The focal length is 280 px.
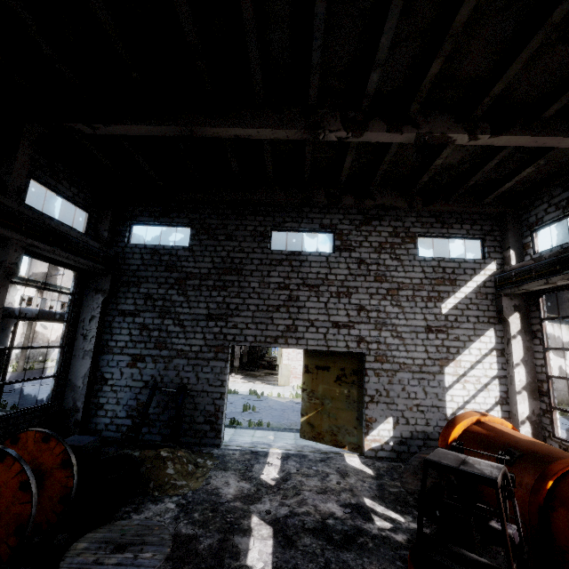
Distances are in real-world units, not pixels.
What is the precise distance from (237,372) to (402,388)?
1059 inches

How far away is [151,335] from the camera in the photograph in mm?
11859

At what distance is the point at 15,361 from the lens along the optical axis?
32375 millimetres

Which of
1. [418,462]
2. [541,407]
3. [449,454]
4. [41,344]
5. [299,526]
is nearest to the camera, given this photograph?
[449,454]

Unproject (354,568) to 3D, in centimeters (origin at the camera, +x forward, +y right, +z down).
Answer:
(541, 133, 540)

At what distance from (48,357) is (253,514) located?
42079 millimetres

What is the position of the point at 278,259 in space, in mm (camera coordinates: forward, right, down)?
(12320, -250, -1097)

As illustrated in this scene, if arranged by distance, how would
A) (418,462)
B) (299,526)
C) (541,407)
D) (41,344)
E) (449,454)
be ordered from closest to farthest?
(449,454), (299,526), (418,462), (541,407), (41,344)

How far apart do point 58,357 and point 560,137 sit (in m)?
18.1

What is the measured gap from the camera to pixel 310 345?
38.0 feet

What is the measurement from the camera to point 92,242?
1080cm

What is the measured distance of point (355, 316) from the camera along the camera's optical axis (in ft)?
38.5

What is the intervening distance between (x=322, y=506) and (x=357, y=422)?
4402 mm

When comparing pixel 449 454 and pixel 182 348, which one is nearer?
pixel 449 454

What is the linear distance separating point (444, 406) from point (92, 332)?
14256 millimetres

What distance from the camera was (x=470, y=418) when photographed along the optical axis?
27.6 feet

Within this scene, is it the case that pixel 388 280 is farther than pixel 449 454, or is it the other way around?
pixel 388 280

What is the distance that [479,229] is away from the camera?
40.4 feet

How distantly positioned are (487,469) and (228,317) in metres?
9.36

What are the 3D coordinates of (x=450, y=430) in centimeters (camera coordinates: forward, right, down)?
(847, 494, 435)

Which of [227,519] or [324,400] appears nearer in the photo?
[227,519]

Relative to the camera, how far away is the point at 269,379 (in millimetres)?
32375

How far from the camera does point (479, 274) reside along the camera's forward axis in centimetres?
1193
